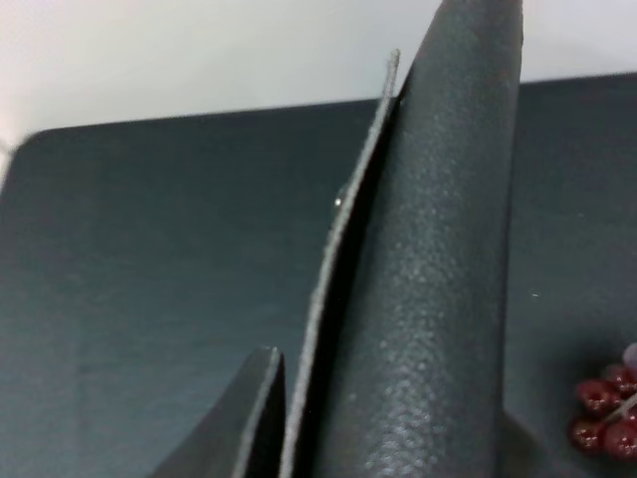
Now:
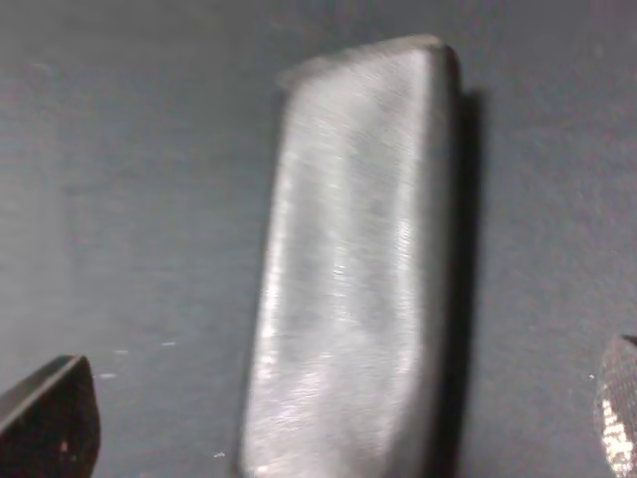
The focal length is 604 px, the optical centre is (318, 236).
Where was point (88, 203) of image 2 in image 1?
[105, 369]
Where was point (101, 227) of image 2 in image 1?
[114, 387]
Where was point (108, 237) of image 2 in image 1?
[120, 394]
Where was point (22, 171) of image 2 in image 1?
[54, 346]
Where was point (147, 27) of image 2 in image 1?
[158, 240]
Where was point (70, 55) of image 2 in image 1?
[98, 260]
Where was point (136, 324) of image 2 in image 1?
[139, 463]
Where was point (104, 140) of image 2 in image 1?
[121, 321]
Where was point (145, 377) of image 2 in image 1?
out of view
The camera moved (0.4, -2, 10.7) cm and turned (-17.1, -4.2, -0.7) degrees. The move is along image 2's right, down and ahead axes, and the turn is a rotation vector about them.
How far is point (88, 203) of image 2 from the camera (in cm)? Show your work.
In image 1: (105, 369)
Lens distortion: small
With the camera's turn undone = (105, 369) rotated by (17.1, 4.2, 0.7) degrees = (157, 183)
Shift in x = 157 − 88 = 69 px
Pixels from centre = 157 − 318 = -161 px
Depth = (focal length × move right − pixels from centre × move ahead) ÷ shift = (604 × 0.4 − (-161) × 10.7) ÷ 69 = (241.6 − (-1722.7)) ÷ 69 = 1964.3 ÷ 69 = 28.5 cm
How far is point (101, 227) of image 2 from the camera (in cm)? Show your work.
In image 1: (114, 387)
Lens distortion: small
With the camera's turn undone = (114, 387) rotated by (17.1, 4.2, 0.7) degrees = (167, 200)
Shift in x = 167 − 101 = 66 px
Pixels from centre = 167 − 318 = -151 px
Depth = (focal length × move right − pixels from centre × move ahead) ÷ shift = (604 × 0.4 − (-151) × 10.7) ÷ 66 = (241.6 − (-1615.7)) ÷ 66 = 1857.3 ÷ 66 = 28.1 cm
